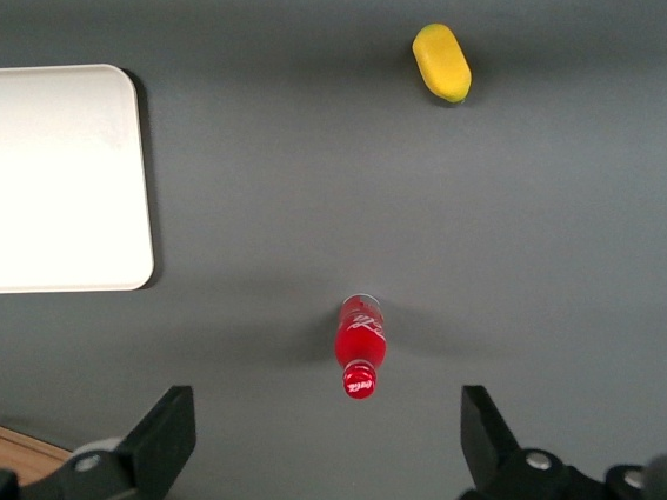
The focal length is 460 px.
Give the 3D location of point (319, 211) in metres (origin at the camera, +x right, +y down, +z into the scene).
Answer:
(-0.017, -0.047, 0.547)

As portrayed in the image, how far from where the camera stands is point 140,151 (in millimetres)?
545

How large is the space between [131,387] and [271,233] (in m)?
0.279

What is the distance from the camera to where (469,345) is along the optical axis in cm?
56.6

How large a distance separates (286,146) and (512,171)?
0.880 ft

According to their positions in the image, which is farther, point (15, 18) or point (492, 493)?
point (15, 18)

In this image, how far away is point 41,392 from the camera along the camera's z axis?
0.613 metres

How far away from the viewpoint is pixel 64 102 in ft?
1.772

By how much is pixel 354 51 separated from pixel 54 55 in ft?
1.149

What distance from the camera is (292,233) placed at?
1.817 ft

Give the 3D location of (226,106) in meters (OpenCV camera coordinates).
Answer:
(-0.125, -0.168, 0.531)

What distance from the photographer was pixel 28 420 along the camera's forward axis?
622 mm

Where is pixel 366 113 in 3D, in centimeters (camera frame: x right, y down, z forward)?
(3.9, -15.9, 52.3)

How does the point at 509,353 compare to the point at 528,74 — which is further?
the point at 509,353

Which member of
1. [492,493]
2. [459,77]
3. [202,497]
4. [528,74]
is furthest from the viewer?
[202,497]

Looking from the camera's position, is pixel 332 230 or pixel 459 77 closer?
pixel 459 77

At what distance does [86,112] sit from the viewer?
0.540 meters

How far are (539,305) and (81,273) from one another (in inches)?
22.51

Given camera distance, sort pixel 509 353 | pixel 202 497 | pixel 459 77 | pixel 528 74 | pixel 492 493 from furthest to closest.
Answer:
pixel 202 497, pixel 509 353, pixel 528 74, pixel 459 77, pixel 492 493

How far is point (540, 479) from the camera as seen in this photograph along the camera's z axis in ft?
0.289

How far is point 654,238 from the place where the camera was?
52.8 cm

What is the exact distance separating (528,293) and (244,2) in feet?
1.576

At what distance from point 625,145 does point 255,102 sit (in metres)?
0.435
